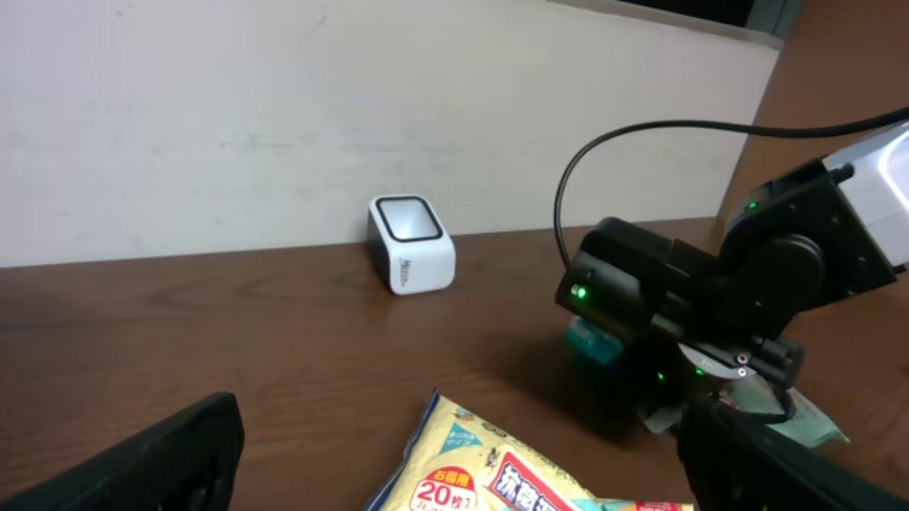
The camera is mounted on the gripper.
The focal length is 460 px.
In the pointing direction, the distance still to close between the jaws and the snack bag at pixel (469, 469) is 13.3 cm.
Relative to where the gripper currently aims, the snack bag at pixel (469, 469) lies 0.8 cm to the right and 17.9 cm down.
